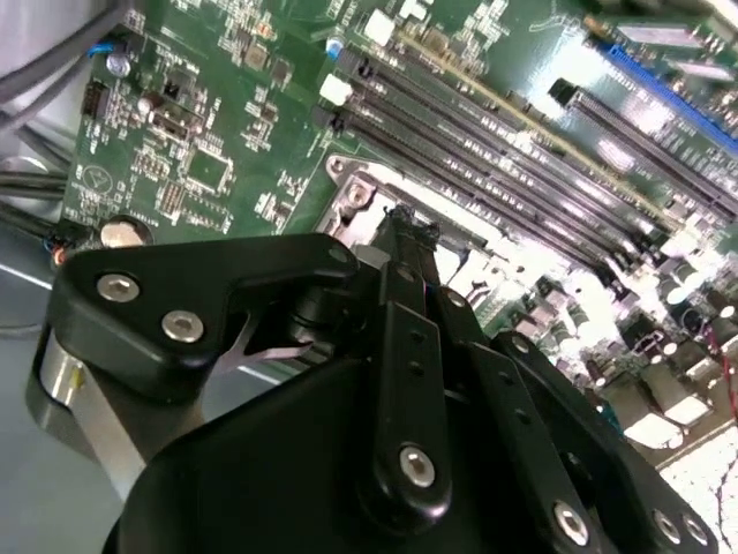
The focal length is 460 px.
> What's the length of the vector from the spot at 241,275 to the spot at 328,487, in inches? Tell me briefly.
The Euclidean distance from the spot at 241,275 to the spot at 328,487 measures 1.7 in.
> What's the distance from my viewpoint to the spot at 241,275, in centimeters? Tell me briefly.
The spot at 241,275 has a depth from the camera of 9.0 cm.
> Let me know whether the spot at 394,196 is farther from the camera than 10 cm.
Yes.
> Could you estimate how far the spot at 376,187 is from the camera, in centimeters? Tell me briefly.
From the viewpoint of this photo, the spot at 376,187 is 18.4 cm away.
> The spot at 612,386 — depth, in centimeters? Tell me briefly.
The distance from the camera to the spot at 612,386 is 24.4 cm.
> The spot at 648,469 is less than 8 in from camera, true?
Yes.
